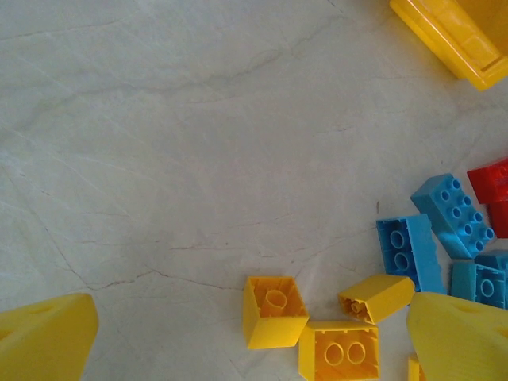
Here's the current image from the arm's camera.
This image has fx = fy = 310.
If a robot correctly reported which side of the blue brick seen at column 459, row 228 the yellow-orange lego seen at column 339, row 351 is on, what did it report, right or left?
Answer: Left
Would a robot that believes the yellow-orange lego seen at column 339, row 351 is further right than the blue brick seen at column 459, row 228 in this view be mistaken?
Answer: Yes
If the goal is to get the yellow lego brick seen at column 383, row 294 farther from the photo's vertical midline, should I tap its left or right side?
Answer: Left
